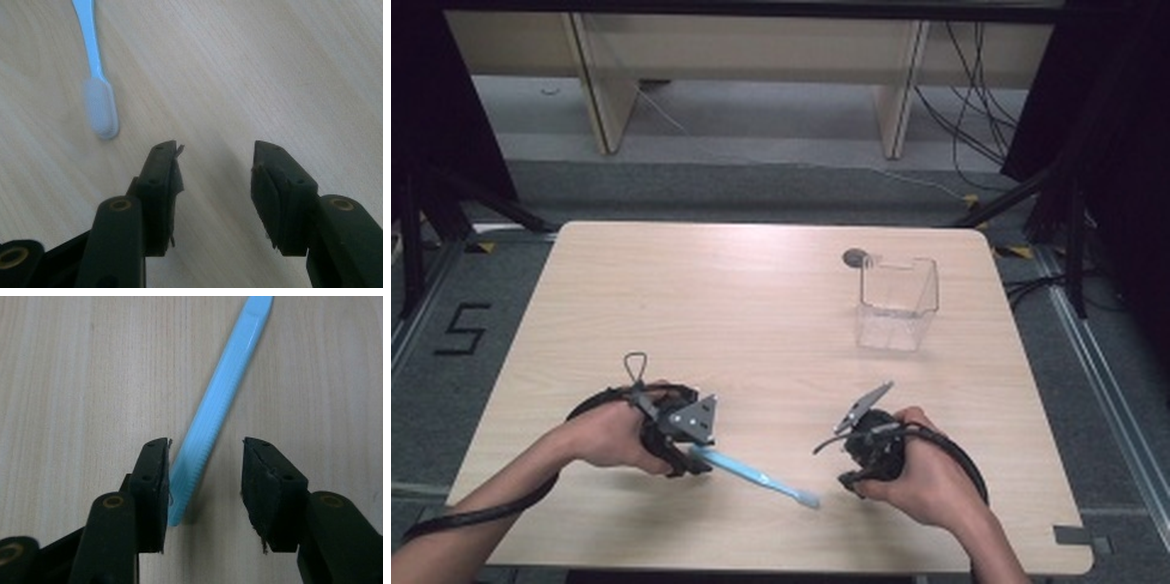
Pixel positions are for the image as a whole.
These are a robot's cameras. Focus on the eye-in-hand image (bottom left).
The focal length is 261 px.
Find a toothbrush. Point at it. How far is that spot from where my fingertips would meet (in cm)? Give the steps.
Where the fingertips would meet: pixel (207, 457), depth ≈ 11.4 cm
Toothbrush: pixel (219, 409), depth ≈ 11.8 cm
Ahead = object depth - fingertip depth = 11.8 - 11.4 = 0.4 cm
Right of the fingertips ≈ 0.6 cm
Down from the fingertips ≈ -2.1 cm
Distance = √(ahead² + right² + down²) = √(0.4² + 0.6² + (-2.1)²) = 2.2 cm
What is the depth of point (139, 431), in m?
0.124
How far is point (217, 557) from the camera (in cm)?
11.4
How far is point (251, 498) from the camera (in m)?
0.089
